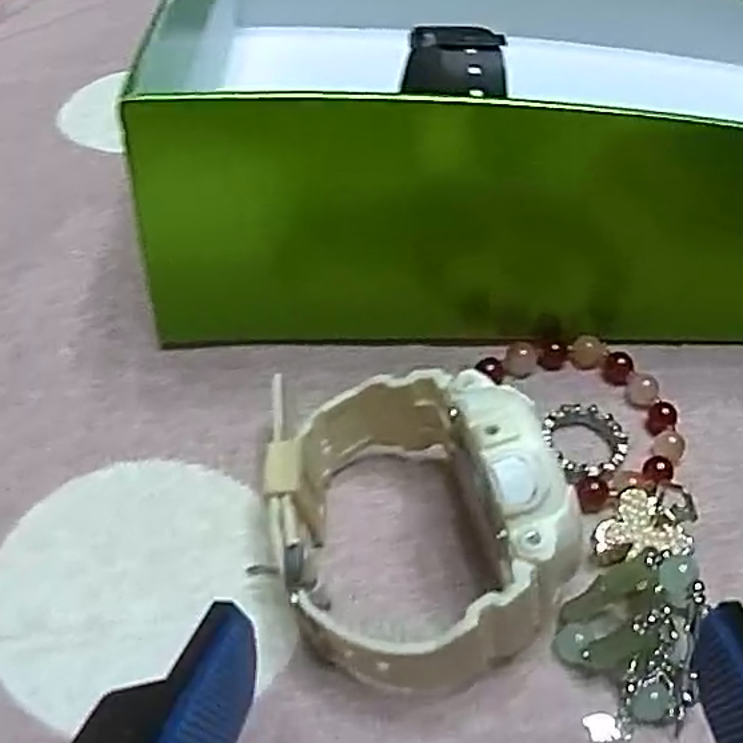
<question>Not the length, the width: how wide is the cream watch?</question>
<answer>59 mm</answer>
